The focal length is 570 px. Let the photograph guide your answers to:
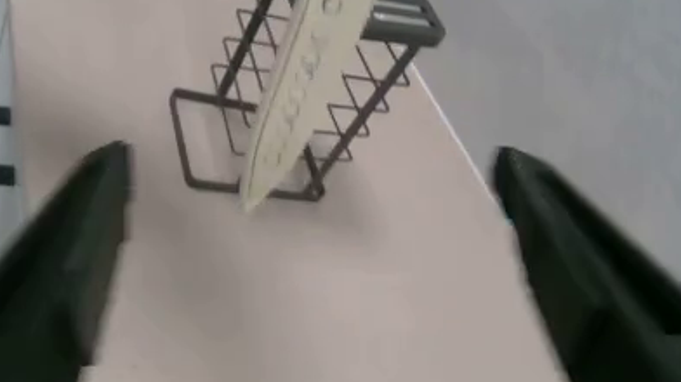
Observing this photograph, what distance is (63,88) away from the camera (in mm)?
480

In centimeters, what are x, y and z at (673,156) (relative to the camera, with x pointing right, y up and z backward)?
(33.7, 3.5, -62.4)

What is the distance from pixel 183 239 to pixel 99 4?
0.295m

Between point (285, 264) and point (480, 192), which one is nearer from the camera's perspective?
point (285, 264)

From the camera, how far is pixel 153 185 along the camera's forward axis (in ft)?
1.578

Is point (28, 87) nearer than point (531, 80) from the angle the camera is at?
Yes

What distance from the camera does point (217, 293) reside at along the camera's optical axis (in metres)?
0.457

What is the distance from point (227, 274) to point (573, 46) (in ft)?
1.642

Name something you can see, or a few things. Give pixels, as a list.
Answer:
- perforated blade [302,73]
- black wire rack [190,142]

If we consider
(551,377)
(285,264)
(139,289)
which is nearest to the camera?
(139,289)

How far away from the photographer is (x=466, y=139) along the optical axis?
814mm

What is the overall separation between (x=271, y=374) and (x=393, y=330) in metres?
0.154

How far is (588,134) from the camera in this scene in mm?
692

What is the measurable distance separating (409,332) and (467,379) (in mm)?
76

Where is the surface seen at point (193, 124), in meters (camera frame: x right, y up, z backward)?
(-0.148, 0.066, -0.555)

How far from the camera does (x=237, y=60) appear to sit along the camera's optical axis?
54.4cm

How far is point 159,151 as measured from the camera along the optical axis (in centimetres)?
50.7

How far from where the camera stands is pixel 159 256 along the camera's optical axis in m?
0.442
